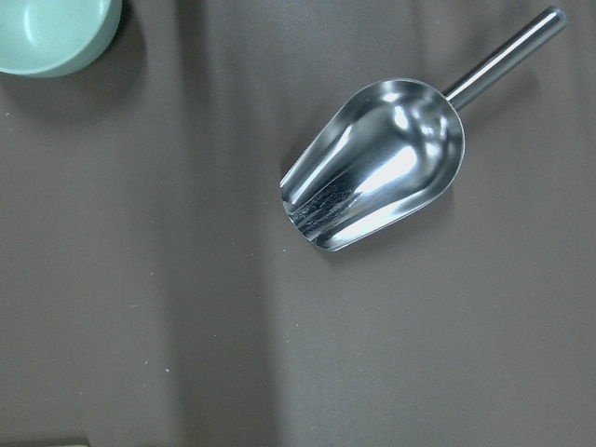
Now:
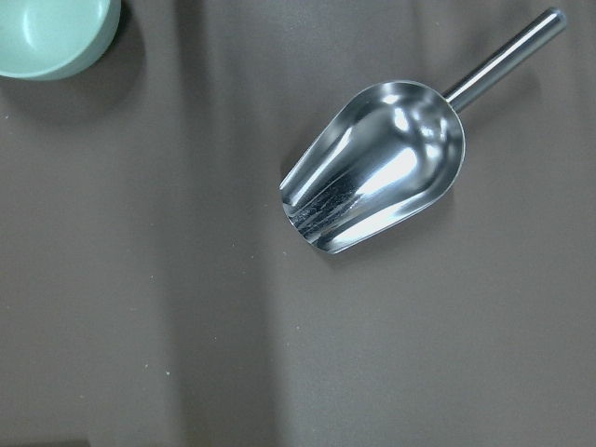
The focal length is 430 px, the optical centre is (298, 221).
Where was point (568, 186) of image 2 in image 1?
[567, 185]
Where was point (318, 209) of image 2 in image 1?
[318, 206]
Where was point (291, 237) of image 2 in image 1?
[291, 235]
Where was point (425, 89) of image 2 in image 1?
[425, 88]
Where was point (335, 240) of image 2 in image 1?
[335, 238]
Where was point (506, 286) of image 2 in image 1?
[505, 284]
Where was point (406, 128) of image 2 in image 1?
[406, 127]
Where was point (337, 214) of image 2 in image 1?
[337, 212]
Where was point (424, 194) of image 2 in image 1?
[423, 192]
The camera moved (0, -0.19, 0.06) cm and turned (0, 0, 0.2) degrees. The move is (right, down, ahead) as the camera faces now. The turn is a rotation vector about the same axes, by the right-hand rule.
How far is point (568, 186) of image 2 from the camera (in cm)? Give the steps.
Match in image 1: (567, 185)
Lens distortion: small
Without the rotation = (567, 185) rotated by (0, 0, -0.2) degrees = (567, 184)
Disparity in y = 184 - 186 = -2 px, too small to triangulate
Depth ≈ 34.3 cm
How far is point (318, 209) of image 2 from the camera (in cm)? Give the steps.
Match in image 1: (318, 206)
Lens distortion: small
Without the rotation = (318, 206) rotated by (0, 0, -0.2) degrees = (318, 206)
Disparity in y = 206 - 209 = -3 px, too small to triangulate
Depth ≈ 33.6 cm
